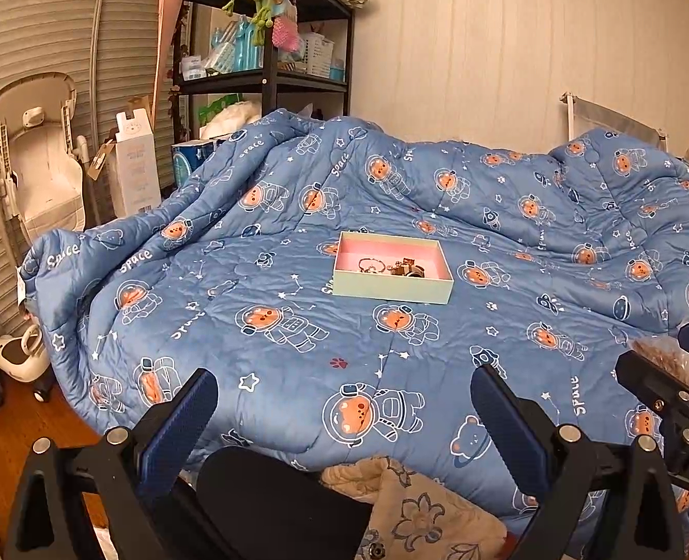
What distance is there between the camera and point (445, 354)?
1.347 ft

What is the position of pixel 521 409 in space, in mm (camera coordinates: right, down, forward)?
(52, 38, 78)

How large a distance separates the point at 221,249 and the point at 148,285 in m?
0.193

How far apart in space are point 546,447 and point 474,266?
0.601m

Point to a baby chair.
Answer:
[41,157]

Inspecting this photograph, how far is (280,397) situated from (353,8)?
1.786 meters

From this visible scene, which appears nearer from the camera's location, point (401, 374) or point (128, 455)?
point (128, 455)

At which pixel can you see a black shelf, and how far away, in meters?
(269, 33), 0.761 meters

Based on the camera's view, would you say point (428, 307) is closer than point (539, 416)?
No

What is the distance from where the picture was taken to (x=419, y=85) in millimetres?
1383

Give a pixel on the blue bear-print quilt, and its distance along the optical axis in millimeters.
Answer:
(294, 322), 448 millimeters

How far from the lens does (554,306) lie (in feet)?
1.692

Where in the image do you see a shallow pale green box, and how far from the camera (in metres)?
(391, 290), 0.516 metres

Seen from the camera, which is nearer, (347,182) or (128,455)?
(128,455)

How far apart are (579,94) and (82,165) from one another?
7.934 ft

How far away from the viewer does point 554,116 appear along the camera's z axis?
117.9 cm

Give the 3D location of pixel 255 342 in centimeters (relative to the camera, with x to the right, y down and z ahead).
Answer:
(-11.8, 8.2, 40.4)

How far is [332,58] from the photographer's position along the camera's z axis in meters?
1.344

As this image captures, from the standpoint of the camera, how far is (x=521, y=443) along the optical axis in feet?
0.229

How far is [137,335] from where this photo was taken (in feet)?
1.257

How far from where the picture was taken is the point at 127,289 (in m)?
0.447
